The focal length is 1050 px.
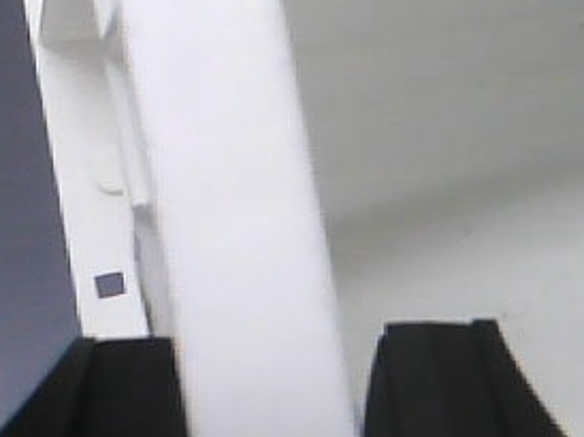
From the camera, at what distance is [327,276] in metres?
0.09

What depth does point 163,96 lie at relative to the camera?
0.277 ft

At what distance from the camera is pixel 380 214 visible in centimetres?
32.0

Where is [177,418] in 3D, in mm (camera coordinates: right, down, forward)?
(-10, 18, 95)

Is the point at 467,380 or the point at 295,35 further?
the point at 295,35

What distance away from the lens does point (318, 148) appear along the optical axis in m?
0.32

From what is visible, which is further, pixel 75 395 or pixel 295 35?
pixel 295 35

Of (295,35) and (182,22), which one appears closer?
(182,22)

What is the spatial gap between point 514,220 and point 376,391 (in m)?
0.24

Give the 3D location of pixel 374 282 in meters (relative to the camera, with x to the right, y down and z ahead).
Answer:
(0.024, 0.019, 0.318)

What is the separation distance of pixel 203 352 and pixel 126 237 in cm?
36.4

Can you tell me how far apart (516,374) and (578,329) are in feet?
0.80

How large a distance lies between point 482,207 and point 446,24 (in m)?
0.06

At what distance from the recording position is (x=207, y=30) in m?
0.09

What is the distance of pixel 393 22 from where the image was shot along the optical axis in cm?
32.4

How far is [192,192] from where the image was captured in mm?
85

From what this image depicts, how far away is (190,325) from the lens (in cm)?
8.4

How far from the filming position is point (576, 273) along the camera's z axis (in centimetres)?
33.5

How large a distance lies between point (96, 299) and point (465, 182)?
0.20 metres

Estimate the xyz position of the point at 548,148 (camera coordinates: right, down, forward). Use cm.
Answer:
(8.1, -2.2, 33.5)
